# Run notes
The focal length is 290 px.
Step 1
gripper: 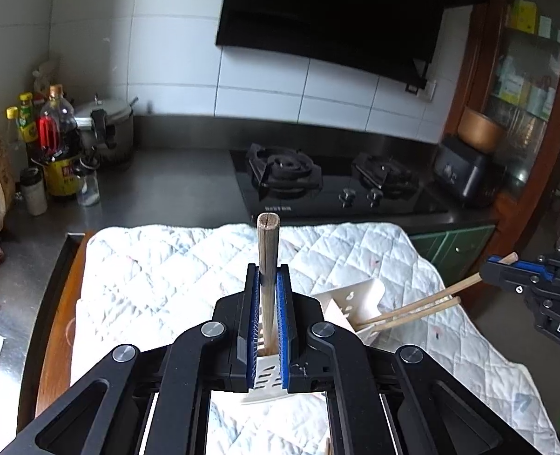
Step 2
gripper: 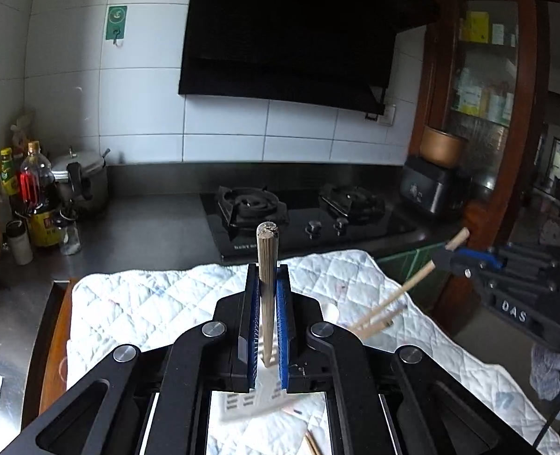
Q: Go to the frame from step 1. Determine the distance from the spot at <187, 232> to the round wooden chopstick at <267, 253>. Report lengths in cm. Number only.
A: 49.2
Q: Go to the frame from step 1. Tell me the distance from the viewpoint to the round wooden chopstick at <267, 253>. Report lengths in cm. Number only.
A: 11.0
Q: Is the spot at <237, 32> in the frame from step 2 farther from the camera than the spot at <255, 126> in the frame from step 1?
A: No
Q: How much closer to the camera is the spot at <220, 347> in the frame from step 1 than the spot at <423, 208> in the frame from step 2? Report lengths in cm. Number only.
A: 103.1
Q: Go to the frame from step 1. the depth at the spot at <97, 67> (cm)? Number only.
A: 71.6
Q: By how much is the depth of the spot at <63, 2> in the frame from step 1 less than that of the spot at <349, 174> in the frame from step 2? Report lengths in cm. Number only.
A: 81.0
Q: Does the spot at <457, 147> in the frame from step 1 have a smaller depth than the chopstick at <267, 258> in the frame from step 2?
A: No
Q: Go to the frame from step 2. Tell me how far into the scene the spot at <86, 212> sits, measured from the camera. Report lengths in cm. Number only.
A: 75.9
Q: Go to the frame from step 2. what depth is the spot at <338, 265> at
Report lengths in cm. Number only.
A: 72.1
